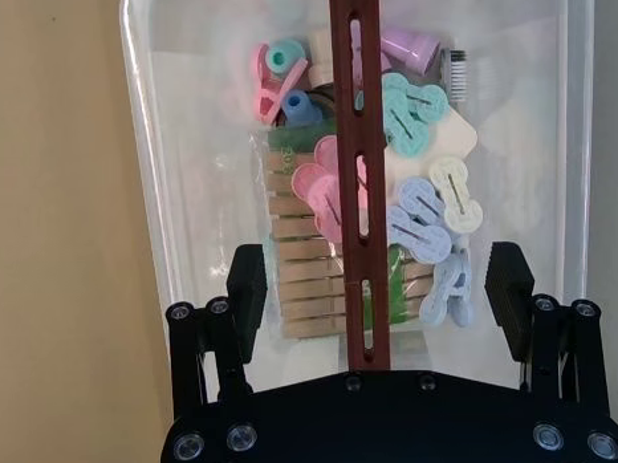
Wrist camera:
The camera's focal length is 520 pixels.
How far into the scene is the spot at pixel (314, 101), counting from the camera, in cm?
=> Around 34.0 cm
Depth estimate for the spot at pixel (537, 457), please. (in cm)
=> Around 10.5 cm
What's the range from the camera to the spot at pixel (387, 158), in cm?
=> Around 34.0 cm
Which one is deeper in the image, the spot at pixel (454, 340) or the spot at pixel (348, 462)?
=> The spot at pixel (454, 340)
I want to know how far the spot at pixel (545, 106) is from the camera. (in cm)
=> Around 34.9 cm
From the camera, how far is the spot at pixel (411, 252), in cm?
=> Around 34.3 cm
